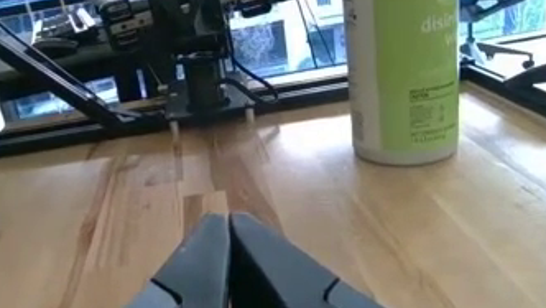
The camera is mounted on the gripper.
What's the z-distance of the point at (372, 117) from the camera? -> It's roughly 55.1 centimetres from the lens.
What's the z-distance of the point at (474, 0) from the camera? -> It's roughly 332.1 centimetres from the lens.
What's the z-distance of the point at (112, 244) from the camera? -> It's roughly 46.9 centimetres from the lens.
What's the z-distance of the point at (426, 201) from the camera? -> It's roughly 49.0 centimetres from the lens.
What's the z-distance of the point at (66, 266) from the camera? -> It's roughly 44.0 centimetres from the lens.
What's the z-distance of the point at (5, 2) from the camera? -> It's roughly 316.2 centimetres from the lens.
